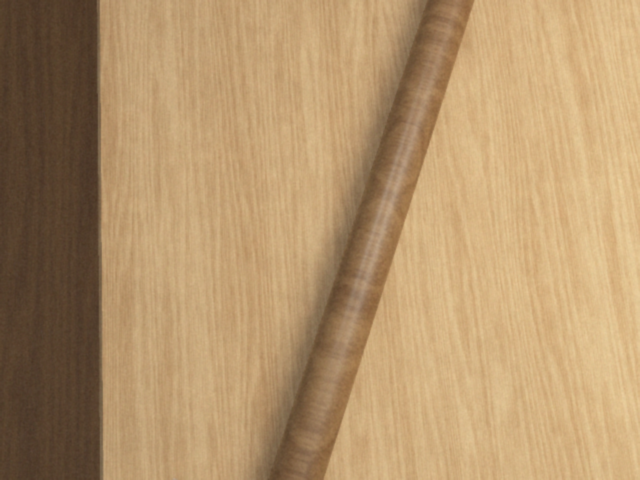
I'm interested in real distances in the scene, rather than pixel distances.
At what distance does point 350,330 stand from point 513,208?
117 mm

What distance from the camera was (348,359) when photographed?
545 mm

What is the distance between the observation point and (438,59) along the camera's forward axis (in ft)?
1.97

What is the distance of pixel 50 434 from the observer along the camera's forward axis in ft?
3.97

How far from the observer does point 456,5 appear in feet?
2.01

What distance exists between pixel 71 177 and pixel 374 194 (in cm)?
80.6

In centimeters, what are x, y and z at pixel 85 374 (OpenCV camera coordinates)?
(-25.5, 14.6, 123.2)

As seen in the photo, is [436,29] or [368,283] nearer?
[368,283]

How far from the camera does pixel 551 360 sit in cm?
56.9

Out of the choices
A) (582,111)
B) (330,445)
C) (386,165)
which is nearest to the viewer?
(330,445)

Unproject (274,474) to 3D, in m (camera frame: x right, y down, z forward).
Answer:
(-0.021, 0.109, 0.529)

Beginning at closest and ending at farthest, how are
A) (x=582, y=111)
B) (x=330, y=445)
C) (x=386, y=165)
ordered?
(x=330, y=445), (x=386, y=165), (x=582, y=111)

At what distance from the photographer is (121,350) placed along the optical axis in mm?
572

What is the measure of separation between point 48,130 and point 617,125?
0.87 metres

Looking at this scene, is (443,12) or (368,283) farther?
(443,12)

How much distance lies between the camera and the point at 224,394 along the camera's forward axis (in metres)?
0.56

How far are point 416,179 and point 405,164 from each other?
0.037 ft

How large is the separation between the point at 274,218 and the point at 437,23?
5.38 inches

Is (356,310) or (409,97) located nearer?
(356,310)

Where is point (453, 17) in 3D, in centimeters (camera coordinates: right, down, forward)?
(7.2, -12.0, 61.1)

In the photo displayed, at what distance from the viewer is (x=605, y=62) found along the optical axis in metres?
0.63

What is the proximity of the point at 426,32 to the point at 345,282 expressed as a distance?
148 mm

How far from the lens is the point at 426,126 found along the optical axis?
1.939 ft
